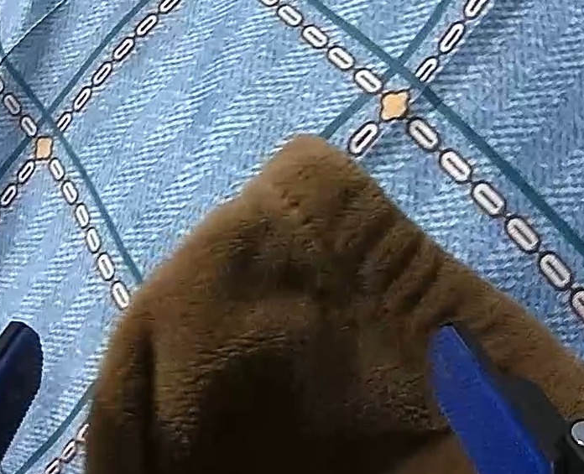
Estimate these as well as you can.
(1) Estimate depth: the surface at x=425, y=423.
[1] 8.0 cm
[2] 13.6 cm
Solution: 2
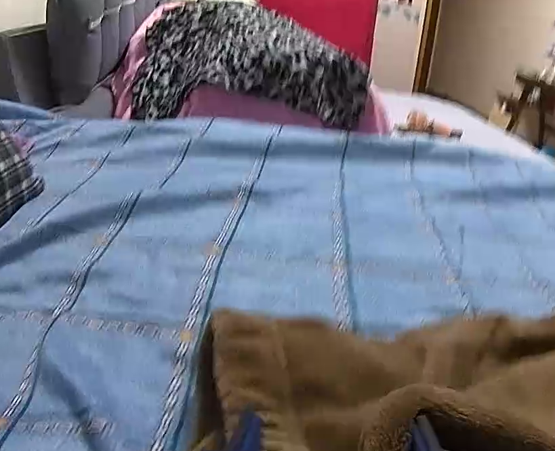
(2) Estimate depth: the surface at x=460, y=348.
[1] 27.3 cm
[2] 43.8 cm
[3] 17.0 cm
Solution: 1
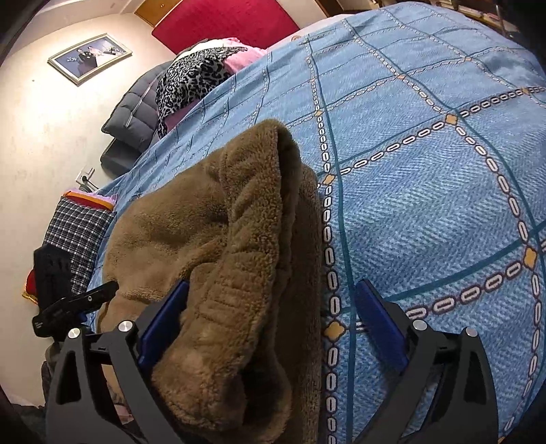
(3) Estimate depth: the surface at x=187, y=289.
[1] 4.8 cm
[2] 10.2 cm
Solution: 2
